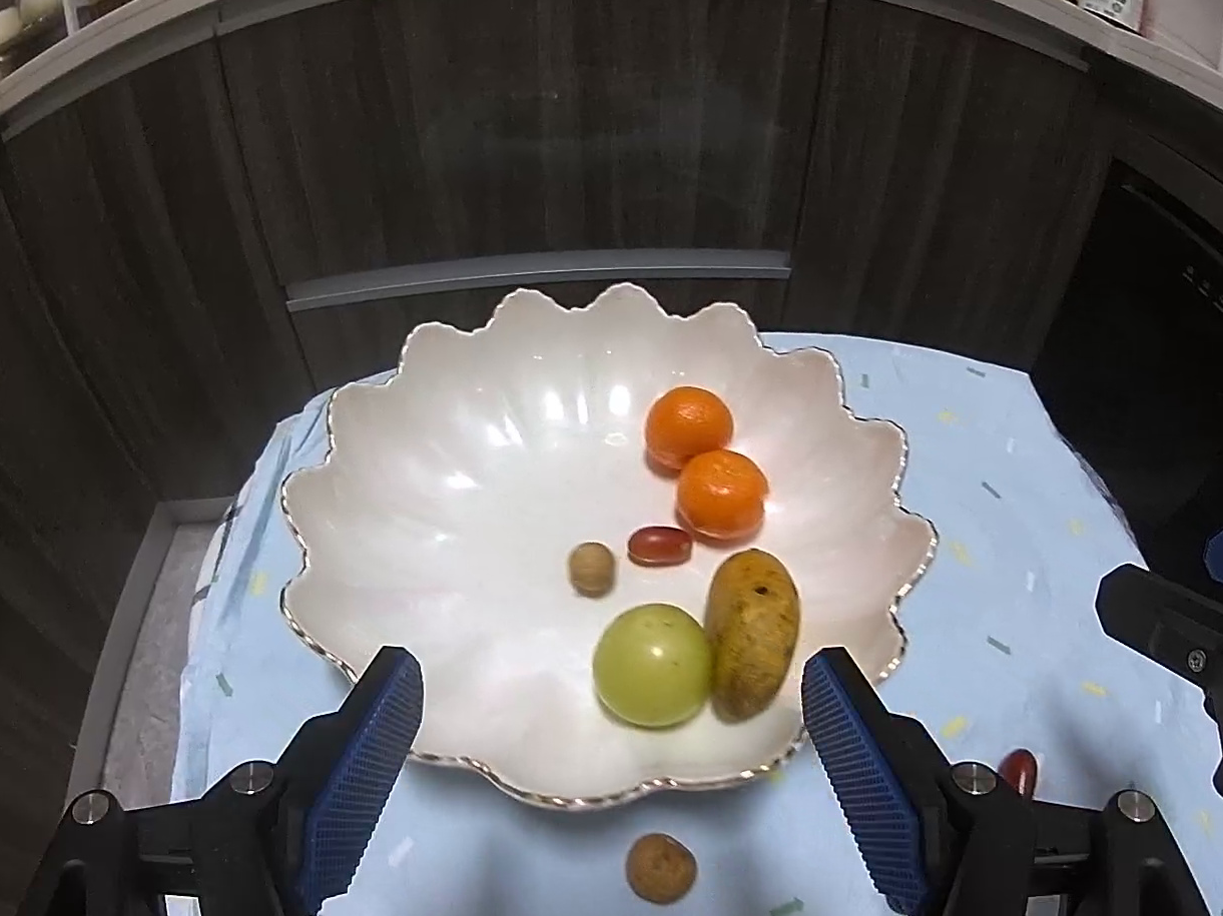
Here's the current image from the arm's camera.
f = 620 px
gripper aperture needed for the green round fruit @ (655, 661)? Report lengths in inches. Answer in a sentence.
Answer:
The estimated width of the green round fruit @ (655, 661) is 1.8 inches.
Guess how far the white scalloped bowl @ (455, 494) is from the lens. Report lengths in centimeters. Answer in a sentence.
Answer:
The white scalloped bowl @ (455, 494) lies at roughly 31.9 centimeters from the camera.
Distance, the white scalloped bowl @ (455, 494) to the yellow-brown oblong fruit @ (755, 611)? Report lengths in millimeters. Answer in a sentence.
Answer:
The segment joining the white scalloped bowl @ (455, 494) and the yellow-brown oblong fruit @ (755, 611) has a length of 173 millimeters.
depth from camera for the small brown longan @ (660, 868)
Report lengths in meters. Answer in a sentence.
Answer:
The small brown longan @ (660, 868) lies at roughly 0.192 meters from the camera.
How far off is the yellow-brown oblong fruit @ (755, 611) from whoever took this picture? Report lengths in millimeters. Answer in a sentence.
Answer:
From the lens, the yellow-brown oblong fruit @ (755, 611) is about 222 millimeters away.
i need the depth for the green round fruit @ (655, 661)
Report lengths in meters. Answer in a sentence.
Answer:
From the viewpoint of this photo, the green round fruit @ (655, 661) is 0.219 meters away.
